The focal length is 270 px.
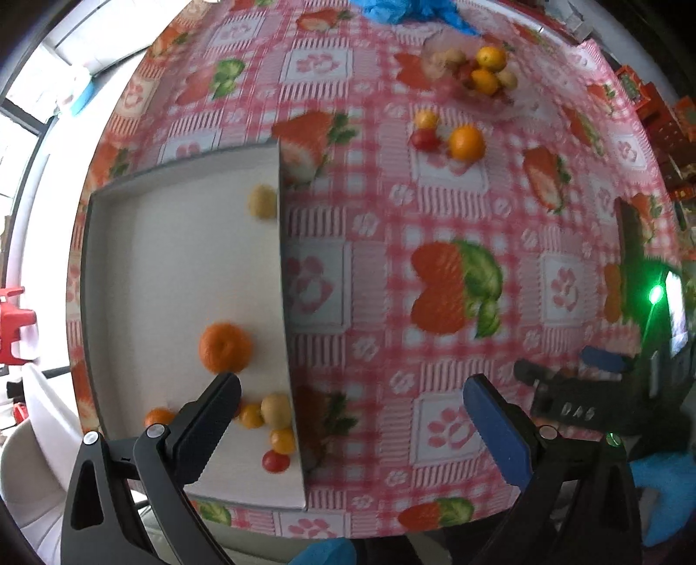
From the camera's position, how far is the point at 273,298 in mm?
218

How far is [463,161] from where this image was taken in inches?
8.96

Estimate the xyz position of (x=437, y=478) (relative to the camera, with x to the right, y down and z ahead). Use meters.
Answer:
(0.088, 0.185, 0.216)

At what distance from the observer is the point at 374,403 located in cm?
21.8

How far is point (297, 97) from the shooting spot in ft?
0.740

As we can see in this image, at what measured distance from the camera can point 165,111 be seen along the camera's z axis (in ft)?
0.725

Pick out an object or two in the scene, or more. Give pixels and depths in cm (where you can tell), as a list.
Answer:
- pink checked tablecloth [391, 217]: 22.4 cm
- red chair [13, 321]

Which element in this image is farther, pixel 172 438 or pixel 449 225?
pixel 449 225

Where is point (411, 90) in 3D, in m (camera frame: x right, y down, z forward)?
(0.068, -0.231, 0.230)

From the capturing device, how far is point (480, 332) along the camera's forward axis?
0.223m

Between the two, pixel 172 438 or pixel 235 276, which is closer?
pixel 172 438

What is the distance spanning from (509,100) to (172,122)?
0.427 meters

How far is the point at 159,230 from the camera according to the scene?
213 mm

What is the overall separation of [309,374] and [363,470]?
10.9 cm

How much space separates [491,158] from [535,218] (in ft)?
0.261

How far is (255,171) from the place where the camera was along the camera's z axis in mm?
220

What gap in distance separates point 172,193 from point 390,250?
0.225 metres

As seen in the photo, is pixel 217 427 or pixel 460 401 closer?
pixel 217 427
